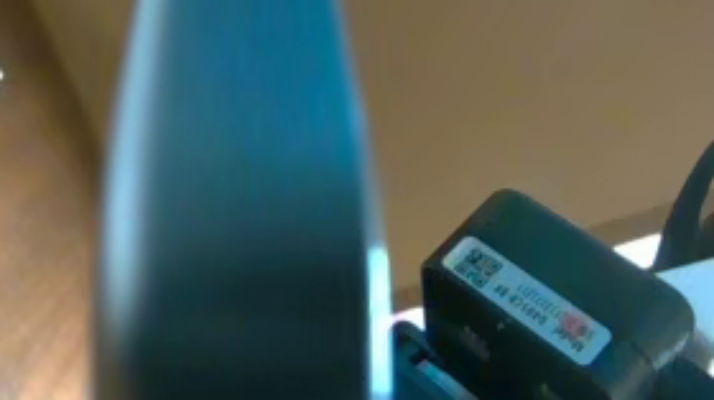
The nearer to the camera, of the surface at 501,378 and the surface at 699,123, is the surface at 501,378.
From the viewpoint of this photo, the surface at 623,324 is 0.147 meters away.
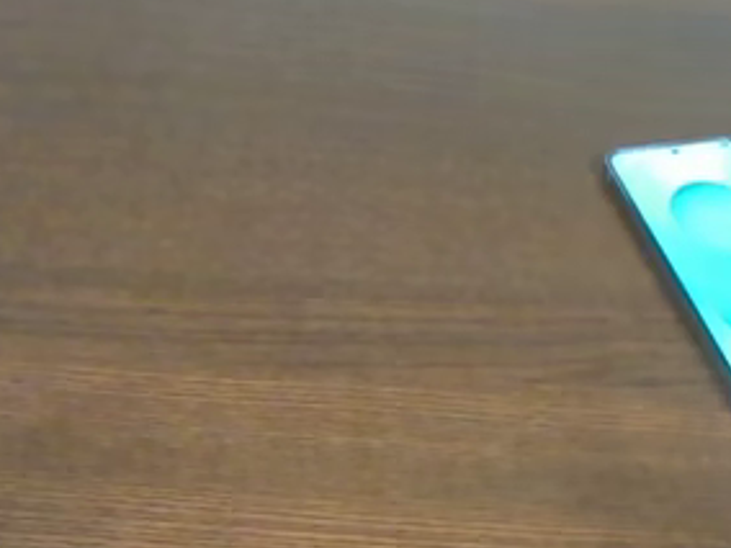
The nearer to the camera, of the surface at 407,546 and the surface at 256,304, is the surface at 407,546.
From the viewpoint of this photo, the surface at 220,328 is 0.311 meters away.
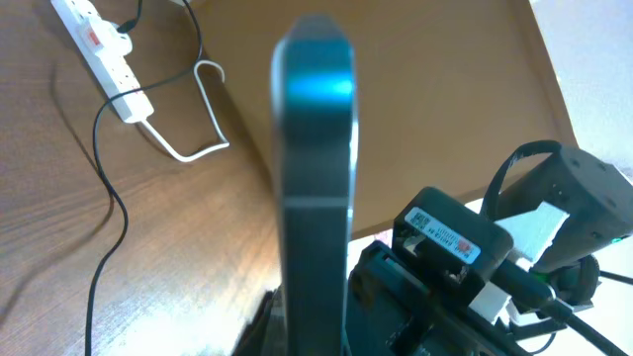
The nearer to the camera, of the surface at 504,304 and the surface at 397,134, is the surface at 504,304.
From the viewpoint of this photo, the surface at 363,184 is 0.941 meters away.
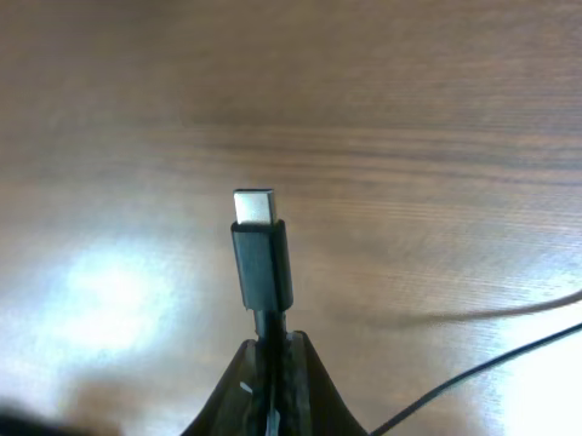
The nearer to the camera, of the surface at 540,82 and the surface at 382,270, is the surface at 540,82.
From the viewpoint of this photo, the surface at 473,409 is 0.295 meters away.
